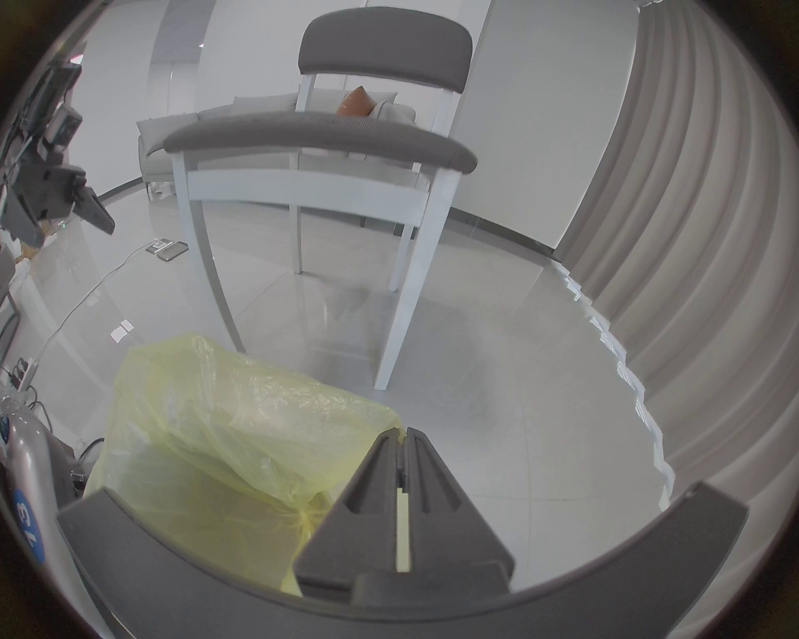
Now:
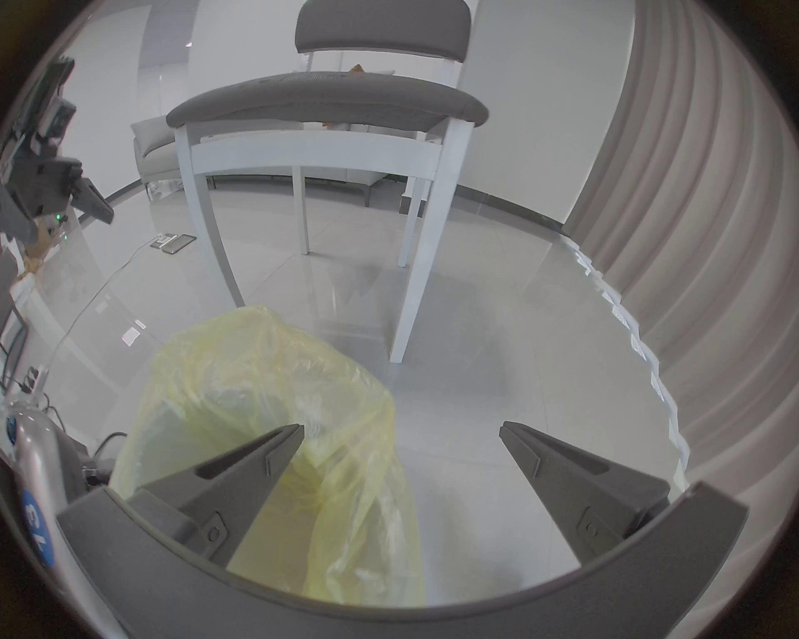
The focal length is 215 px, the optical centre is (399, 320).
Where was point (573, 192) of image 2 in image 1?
[565, 218]
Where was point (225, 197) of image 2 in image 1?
[224, 207]
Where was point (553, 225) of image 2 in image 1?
[545, 250]
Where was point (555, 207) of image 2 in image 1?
[546, 233]
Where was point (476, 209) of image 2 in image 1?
[470, 232]
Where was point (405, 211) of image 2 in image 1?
[398, 234]
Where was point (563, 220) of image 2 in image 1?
[554, 245]
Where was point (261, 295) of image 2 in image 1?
[252, 312]
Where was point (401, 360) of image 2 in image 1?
[385, 387]
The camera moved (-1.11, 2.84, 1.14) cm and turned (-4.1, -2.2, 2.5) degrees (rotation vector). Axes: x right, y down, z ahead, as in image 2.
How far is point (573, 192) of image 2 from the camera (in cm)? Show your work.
Match in image 1: (565, 218)
Lens distortion: too large to triangulate
Depth: about 127.4 cm
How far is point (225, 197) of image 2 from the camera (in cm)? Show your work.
Match in image 1: (224, 207)
Lens distortion: too large to triangulate
Depth: about 107.3 cm
